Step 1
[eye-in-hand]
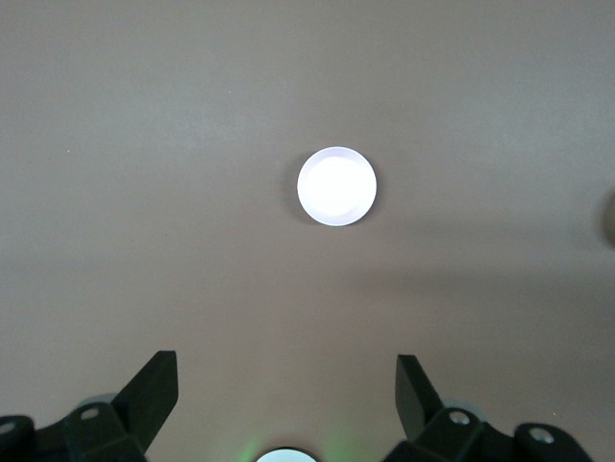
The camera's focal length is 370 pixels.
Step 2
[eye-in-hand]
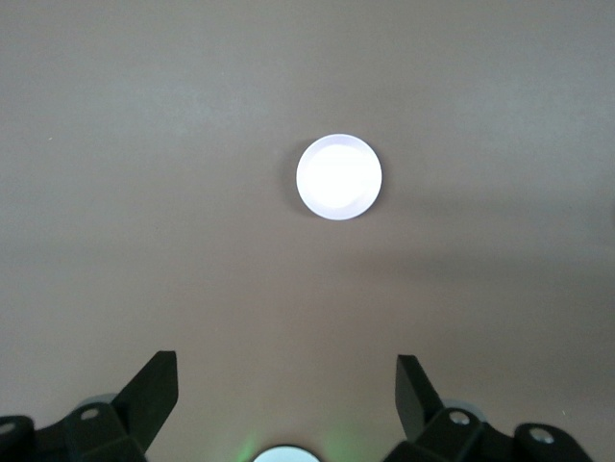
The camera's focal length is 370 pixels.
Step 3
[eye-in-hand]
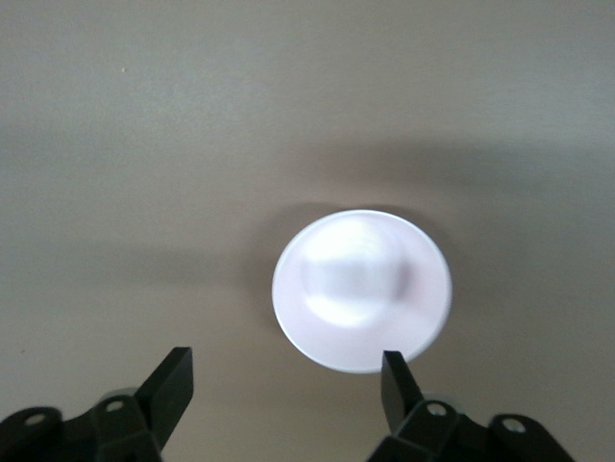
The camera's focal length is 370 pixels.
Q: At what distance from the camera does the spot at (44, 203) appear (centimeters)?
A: 28.2
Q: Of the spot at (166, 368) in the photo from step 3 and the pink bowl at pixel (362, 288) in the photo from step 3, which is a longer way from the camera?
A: pink bowl at pixel (362, 288) in the photo from step 3
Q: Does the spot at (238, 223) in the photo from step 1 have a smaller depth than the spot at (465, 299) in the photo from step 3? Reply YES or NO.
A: NO
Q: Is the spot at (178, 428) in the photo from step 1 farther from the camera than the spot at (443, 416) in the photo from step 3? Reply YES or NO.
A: YES
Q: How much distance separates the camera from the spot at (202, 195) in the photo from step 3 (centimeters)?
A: 27.8
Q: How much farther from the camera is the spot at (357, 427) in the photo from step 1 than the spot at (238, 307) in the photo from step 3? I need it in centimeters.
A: 37.0
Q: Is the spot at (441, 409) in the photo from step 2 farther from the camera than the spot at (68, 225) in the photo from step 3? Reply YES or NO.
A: NO
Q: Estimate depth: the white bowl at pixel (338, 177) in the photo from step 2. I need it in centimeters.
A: 56.1
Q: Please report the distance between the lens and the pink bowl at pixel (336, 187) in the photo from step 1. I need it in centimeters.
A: 60.4
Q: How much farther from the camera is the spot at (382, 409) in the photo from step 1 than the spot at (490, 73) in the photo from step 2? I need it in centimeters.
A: 13.4
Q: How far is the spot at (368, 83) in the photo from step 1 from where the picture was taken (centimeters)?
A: 58.0
